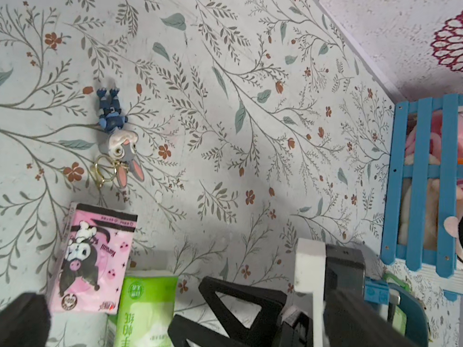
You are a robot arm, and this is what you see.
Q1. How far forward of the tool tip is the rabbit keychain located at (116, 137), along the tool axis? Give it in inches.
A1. About 6.6 in

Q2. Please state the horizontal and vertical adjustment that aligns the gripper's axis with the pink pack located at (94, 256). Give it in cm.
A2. Left by 7.7 cm, then down by 10.0 cm

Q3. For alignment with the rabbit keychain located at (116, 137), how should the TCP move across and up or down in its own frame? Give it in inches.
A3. Left by 2.6 in, then down by 1.3 in

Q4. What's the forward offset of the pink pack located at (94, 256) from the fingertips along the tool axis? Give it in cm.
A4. About 11.1 cm

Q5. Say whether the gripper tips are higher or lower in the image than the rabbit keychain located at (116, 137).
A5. Lower

